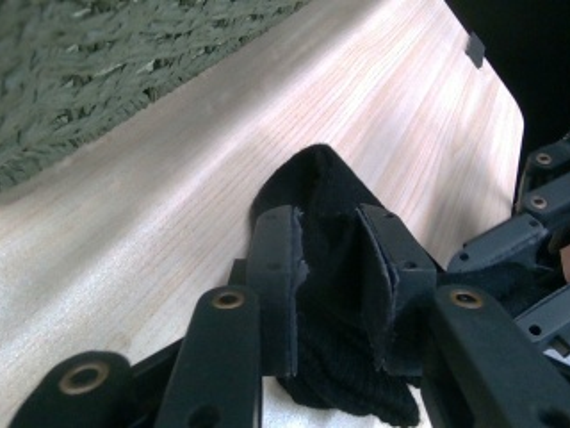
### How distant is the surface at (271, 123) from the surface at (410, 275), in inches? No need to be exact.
Approx. 4 inches.

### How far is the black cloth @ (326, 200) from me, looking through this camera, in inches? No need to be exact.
Approx. 4 inches.

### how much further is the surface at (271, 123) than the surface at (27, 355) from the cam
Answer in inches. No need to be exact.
Approx. 3 inches.

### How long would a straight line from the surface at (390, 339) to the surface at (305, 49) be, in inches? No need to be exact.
Approx. 6 inches.

